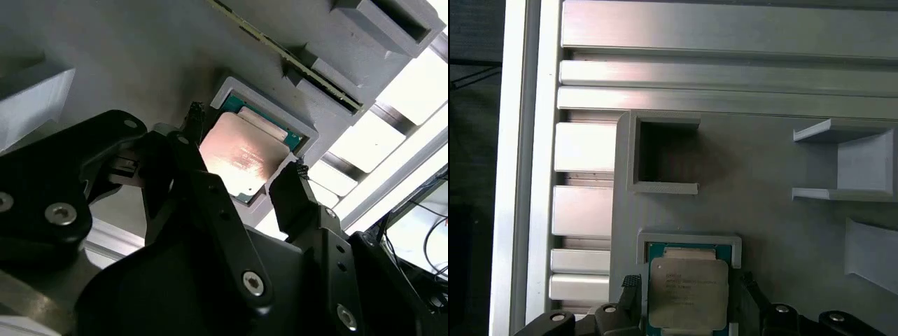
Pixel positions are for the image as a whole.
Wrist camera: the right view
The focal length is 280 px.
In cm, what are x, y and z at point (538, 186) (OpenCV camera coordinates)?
(-8.4, 1.0, 17.4)

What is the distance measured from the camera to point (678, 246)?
154 mm

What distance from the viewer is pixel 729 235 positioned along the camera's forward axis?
15.7 cm

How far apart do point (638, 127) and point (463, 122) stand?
3.934ft

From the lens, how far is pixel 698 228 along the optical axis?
16.5cm

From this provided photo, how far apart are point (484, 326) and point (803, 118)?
4.194ft

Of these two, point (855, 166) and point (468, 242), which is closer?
point (855, 166)

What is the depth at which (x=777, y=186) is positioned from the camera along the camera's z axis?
0.17 metres

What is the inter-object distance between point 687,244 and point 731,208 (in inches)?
1.35

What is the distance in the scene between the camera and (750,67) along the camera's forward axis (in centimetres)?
17.5

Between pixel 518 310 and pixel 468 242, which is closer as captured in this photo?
pixel 518 310

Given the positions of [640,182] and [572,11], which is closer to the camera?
[640,182]

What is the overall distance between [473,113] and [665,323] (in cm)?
120.1

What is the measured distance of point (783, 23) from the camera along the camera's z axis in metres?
0.17

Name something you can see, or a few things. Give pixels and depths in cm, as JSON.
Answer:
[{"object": "grey fixture", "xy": [765, 211], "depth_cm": 16.6}, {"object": "cpu", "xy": [687, 292], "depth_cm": 14.9}]

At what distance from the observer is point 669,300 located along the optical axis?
14.9 centimetres

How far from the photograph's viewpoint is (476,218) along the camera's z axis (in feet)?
3.33

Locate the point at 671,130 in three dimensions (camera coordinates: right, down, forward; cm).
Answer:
(0.0, -2.3, 15.6)
